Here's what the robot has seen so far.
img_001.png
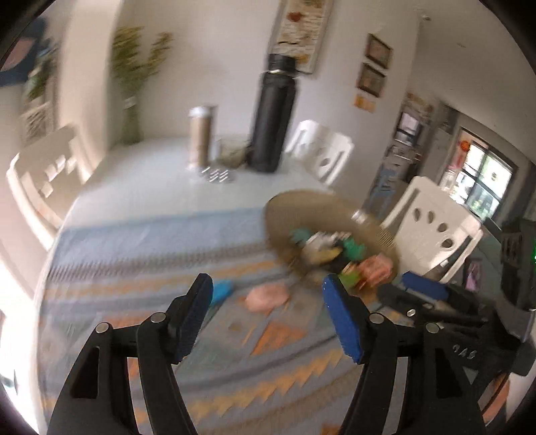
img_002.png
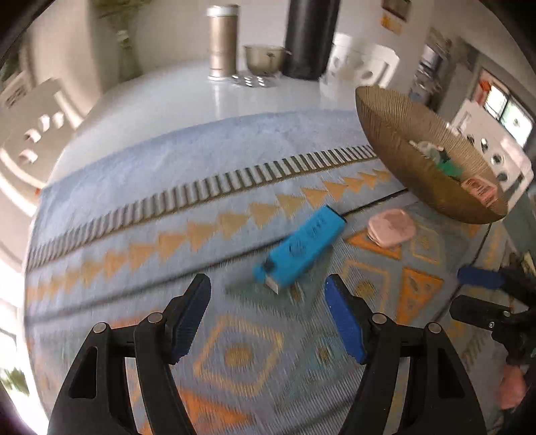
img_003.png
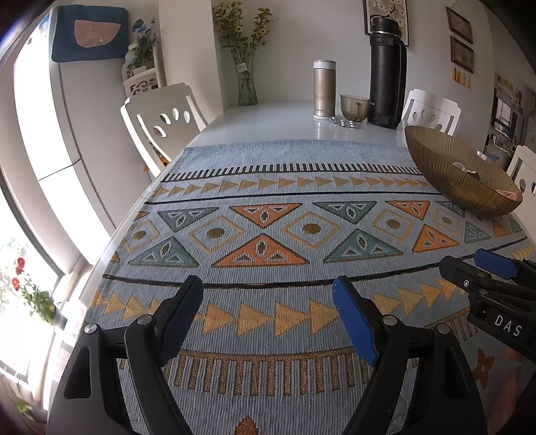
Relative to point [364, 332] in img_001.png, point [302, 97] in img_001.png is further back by 898 millimetres.
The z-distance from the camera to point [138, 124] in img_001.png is 696 millimetres.
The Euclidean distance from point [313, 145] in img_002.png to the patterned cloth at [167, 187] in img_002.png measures 171 millimetres.
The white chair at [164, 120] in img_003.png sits 562 millimetres from the camera.
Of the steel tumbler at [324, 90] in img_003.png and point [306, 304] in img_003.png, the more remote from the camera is the steel tumbler at [324, 90] in img_003.png.
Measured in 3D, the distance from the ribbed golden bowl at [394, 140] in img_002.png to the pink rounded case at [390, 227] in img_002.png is 77 millimetres.
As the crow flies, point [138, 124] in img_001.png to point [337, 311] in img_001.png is 970 millimetres.
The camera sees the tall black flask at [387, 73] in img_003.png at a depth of 403 millimetres.
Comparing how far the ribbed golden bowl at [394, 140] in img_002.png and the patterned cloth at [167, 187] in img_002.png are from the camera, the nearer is the ribbed golden bowl.
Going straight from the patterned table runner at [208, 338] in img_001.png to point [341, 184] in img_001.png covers 1528 millimetres.
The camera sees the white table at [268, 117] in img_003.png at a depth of 592 millimetres.
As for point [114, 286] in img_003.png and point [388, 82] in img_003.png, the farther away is point [388, 82] in img_003.png.
